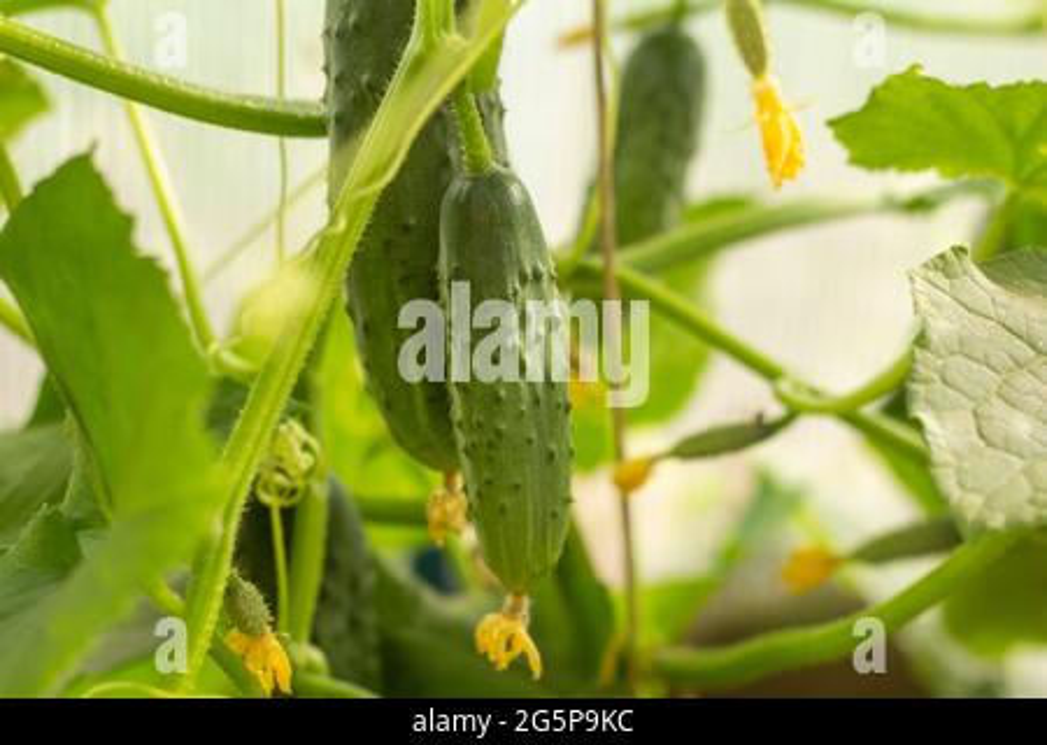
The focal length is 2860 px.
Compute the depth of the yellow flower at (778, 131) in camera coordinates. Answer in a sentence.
From the lens, the yellow flower at (778, 131) is about 70.1 cm away.
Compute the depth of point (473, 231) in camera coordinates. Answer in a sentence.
From the lens, point (473, 231) is about 69.4 cm away.
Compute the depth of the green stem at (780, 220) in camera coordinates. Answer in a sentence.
From the lens, the green stem at (780, 220) is about 95.6 cm away.
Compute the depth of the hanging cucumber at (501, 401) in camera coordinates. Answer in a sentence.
From the lens, the hanging cucumber at (501, 401) is about 70.1 cm away.
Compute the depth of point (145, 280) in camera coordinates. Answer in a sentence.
From the lens, point (145, 280) is about 58.6 cm away.
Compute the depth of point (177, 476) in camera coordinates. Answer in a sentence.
From the lens, point (177, 476) is about 57.7 cm away.
